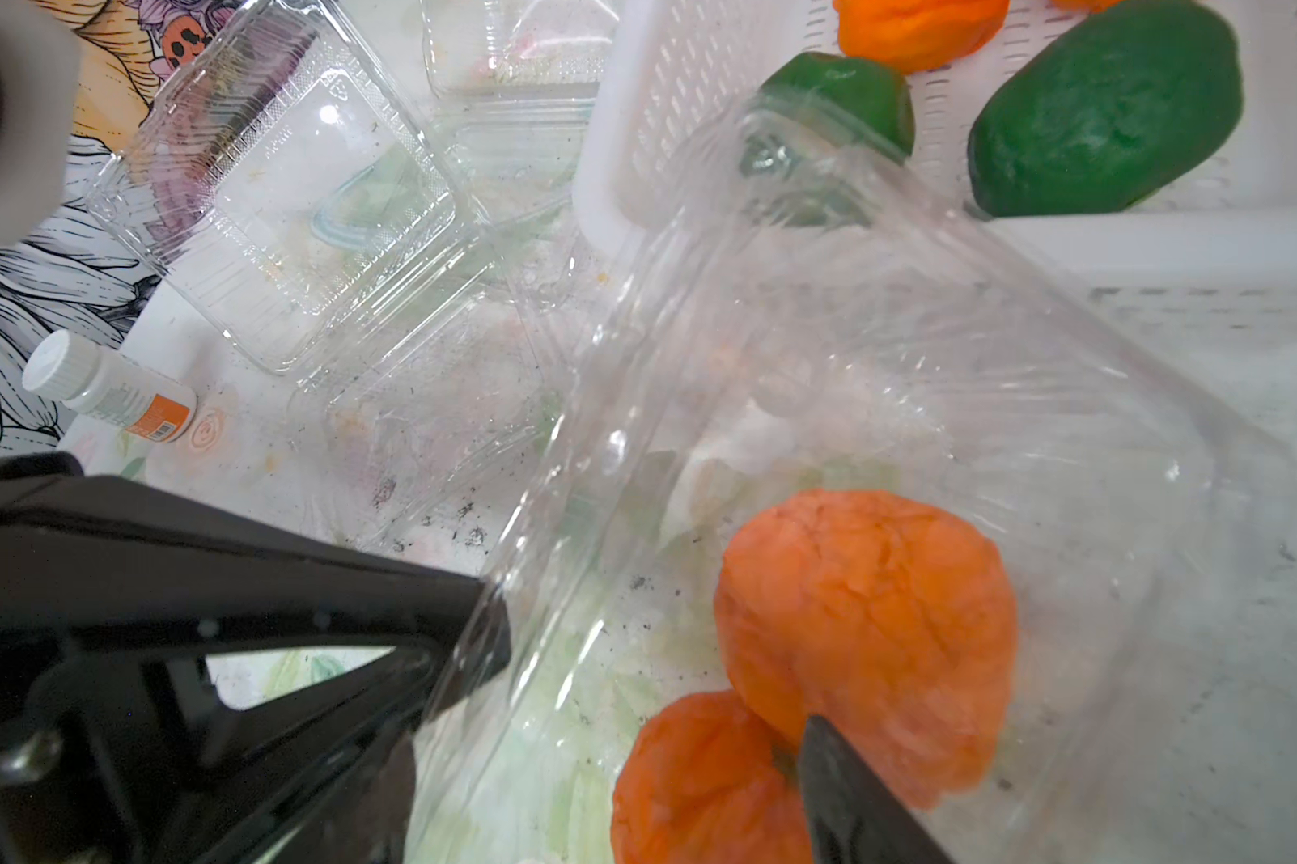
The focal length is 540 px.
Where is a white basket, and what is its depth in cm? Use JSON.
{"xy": [1234, 235], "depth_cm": 11.4}
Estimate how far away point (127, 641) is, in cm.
8.1
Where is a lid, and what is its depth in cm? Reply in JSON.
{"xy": [63, 362], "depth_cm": 33.0}
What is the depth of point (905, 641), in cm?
12.5
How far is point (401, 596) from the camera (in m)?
0.105
